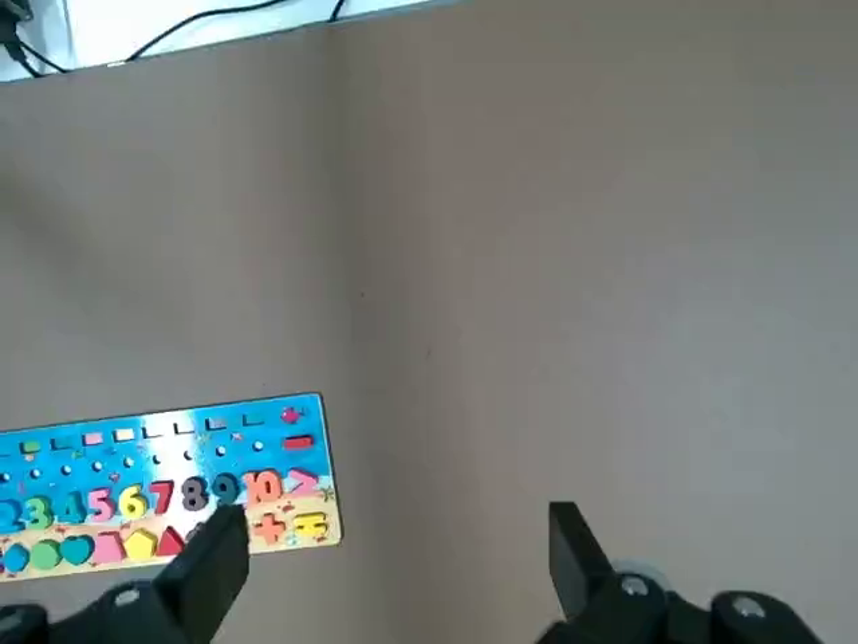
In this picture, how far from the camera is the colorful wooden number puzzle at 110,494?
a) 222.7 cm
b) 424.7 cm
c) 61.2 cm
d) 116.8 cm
c) 61.2 cm

